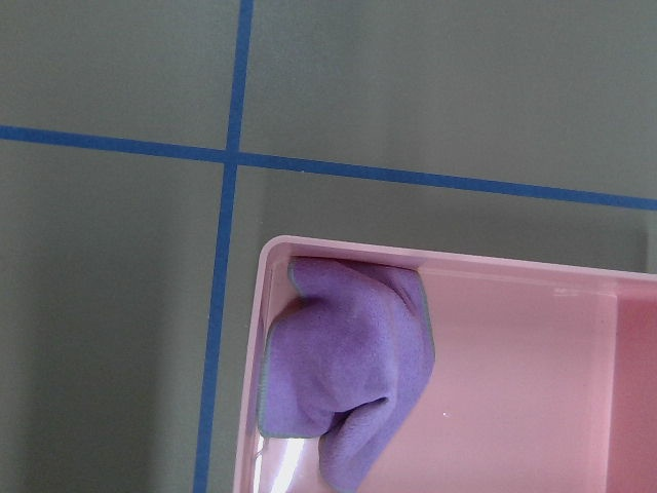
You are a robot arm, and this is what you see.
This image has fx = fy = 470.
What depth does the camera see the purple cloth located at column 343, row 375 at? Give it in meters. 0.324 m
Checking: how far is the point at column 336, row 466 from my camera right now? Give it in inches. 13.6 in
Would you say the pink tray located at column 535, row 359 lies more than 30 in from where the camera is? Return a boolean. false
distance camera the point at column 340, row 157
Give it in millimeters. 386 mm
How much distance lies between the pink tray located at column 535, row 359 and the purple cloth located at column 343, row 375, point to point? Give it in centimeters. 18.1 cm
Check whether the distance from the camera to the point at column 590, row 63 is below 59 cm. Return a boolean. true
